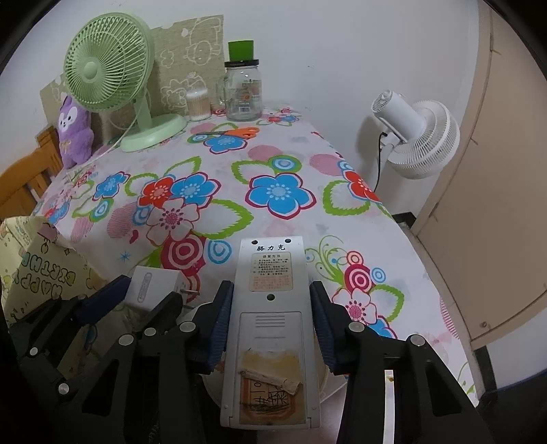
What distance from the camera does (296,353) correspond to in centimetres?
8.6

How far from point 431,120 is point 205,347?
2.273ft

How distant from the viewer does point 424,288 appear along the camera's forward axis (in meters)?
0.16

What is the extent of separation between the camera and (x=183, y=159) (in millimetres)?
309

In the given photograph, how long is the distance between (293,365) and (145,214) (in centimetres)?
23.7

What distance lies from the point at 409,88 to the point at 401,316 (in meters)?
0.80

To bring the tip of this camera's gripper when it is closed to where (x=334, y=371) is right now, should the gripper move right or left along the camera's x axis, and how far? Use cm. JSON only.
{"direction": "right", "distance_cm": 2.2}

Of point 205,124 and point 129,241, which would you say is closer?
point 129,241

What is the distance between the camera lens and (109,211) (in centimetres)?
23.3

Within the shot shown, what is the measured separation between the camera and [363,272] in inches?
7.04

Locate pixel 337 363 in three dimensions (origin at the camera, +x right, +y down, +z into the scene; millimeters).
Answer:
(24, 47, 63)

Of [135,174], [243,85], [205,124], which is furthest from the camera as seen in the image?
[205,124]

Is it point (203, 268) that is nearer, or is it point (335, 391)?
point (335, 391)

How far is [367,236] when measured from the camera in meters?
0.20

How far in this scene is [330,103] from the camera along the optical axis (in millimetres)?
545

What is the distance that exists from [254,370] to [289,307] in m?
0.04

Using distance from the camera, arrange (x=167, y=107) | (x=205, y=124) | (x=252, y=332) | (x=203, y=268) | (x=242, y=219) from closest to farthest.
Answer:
(x=252, y=332) → (x=203, y=268) → (x=242, y=219) → (x=205, y=124) → (x=167, y=107)

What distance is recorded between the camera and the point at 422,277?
0.17 meters

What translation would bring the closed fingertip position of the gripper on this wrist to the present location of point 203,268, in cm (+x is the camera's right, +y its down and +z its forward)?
(-6.3, -0.5, 5.2)

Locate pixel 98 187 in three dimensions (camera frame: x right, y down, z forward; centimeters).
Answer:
(-30.8, -8.2, 27.4)

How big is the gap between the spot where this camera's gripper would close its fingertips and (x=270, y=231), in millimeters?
90

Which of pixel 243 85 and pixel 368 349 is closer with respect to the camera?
pixel 368 349

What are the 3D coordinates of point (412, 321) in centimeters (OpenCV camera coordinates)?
(12.4, 7.7, 14.3)

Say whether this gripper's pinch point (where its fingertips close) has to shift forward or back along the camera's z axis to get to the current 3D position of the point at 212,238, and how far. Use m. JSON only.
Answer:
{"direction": "forward", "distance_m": 0.074}

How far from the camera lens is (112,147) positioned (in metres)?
0.37

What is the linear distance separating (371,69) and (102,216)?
0.77m

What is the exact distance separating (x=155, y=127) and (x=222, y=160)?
239mm
